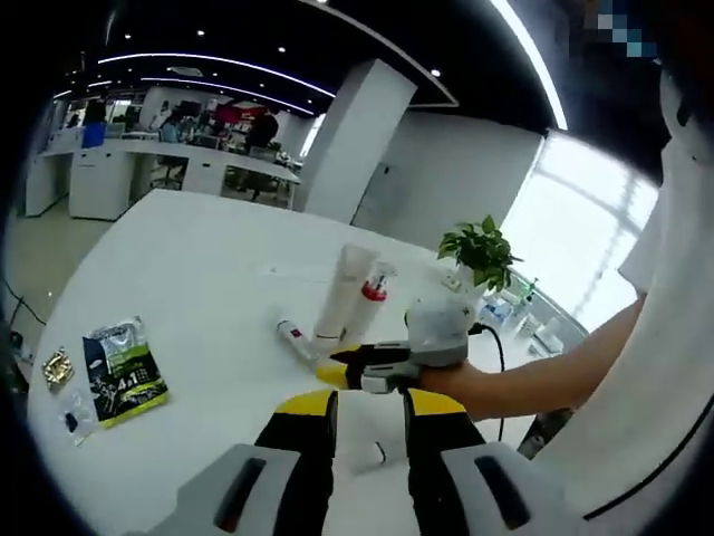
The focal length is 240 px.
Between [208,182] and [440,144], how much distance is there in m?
2.95

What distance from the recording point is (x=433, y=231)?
113.50 inches

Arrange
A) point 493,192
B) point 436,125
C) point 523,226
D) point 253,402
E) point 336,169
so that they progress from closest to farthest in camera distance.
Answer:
point 253,402 → point 523,226 → point 493,192 → point 336,169 → point 436,125

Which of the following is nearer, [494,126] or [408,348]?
[408,348]

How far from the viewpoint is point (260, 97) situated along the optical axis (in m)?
3.98

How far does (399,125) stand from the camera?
3391mm

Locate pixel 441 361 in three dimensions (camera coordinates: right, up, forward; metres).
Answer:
(0.077, -0.082, 0.230)

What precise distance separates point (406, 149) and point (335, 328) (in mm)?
3704

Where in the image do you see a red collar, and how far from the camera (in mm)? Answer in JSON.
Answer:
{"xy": [373, 295], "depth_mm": 353}

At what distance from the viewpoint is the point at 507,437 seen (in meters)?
0.34

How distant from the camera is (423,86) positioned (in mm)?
2352

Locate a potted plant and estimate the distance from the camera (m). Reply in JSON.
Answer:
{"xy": [480, 255], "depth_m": 0.931}

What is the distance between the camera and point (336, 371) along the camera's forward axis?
10.51 inches

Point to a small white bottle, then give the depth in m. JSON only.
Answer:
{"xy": [295, 338], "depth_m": 0.358}

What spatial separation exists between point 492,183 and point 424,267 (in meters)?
1.94

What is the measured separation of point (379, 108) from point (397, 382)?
298.6cm

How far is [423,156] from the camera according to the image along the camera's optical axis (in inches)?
119.01

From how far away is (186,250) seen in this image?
41.5cm

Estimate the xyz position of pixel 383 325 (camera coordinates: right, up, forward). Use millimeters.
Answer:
(35, -95, 526)

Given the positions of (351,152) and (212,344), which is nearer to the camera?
(212,344)

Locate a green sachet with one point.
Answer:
[125,369]

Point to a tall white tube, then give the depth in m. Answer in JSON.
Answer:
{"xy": [344, 293], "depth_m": 0.331}
